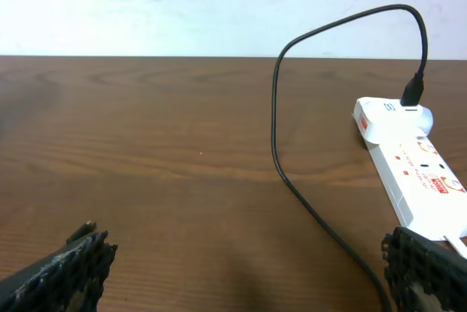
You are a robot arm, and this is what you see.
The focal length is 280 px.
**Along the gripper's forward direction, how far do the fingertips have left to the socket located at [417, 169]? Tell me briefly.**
That'd be 0.169 metres.

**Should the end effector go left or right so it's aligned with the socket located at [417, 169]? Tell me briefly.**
The answer is right.

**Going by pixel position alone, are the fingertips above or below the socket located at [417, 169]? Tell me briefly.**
The fingertips appear below the socket located at [417, 169] in the image.

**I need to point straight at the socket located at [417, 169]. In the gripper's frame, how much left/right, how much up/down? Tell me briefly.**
You'd move 0.169 metres to the right and 0.054 metres down.

